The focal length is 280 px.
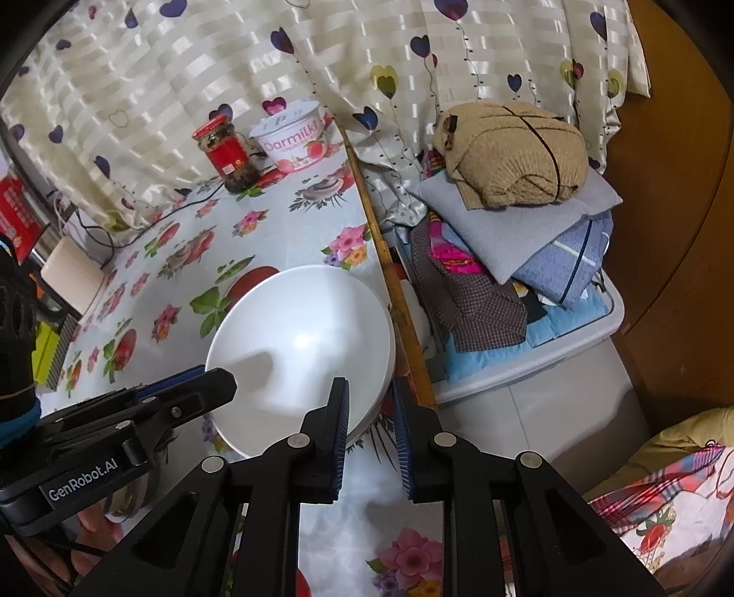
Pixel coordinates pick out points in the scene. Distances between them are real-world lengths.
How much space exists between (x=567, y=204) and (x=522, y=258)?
0.494 ft

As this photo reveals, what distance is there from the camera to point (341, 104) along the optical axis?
37.6 centimetres

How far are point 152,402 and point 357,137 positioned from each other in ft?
1.656

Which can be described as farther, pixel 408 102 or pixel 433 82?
pixel 408 102

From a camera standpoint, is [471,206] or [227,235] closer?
[227,235]

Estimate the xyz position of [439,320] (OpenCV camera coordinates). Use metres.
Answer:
(0.136, 0.016, 0.511)

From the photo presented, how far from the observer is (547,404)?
0.704 metres

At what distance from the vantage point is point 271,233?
30.5cm

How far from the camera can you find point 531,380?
759 millimetres

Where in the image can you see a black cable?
(112, 245)

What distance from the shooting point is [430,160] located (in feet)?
1.766

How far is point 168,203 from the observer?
512 millimetres

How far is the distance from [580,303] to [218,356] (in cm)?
59.2

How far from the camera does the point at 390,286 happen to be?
0.205 metres

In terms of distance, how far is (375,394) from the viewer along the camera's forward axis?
0.122 m

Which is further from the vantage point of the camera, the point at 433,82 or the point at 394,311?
the point at 433,82

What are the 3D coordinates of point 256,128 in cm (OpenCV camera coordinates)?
(-17.4, -29.1, 35.3)

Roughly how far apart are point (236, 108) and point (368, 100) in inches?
9.62
